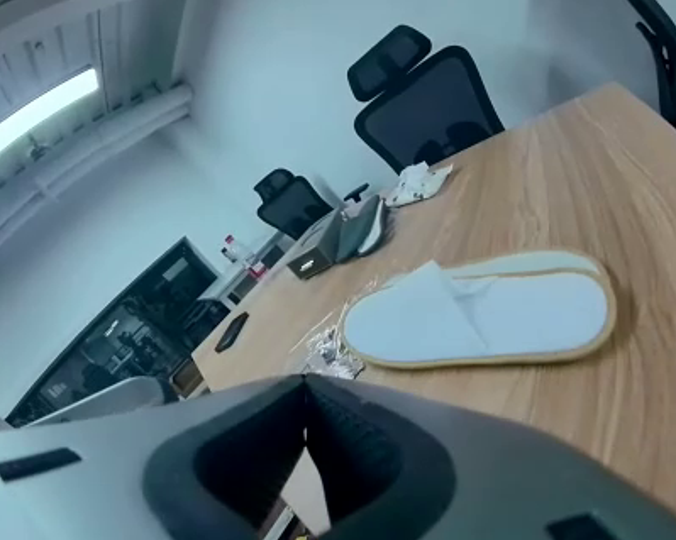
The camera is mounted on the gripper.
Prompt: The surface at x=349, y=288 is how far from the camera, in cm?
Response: 50.0 cm

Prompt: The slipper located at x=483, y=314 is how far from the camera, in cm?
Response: 21.9 cm

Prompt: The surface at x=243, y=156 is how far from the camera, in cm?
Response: 239.2 cm

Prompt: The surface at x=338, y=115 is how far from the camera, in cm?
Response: 159.8 cm

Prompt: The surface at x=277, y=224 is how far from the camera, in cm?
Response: 180.7 cm

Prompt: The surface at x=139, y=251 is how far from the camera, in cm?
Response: 232.8 cm

